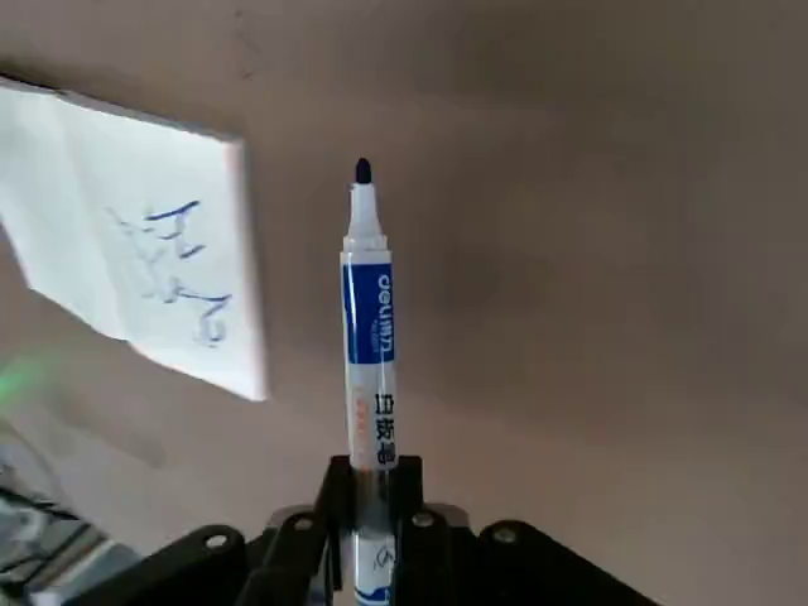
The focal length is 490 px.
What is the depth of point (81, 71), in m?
0.307
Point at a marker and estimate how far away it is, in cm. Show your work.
Location: (366, 258)
Endpoints: (346, 382), (394, 380)
Span in pixels = √((394 − 346)² + (382 − 380)²) = 48 px
Actual span ≈ 1.4 cm
Distance from the camera = focal length × actual span / span in pixels = 490 × 1.4 / 48 = 14.3 cm
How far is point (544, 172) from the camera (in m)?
0.212
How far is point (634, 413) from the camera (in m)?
0.252
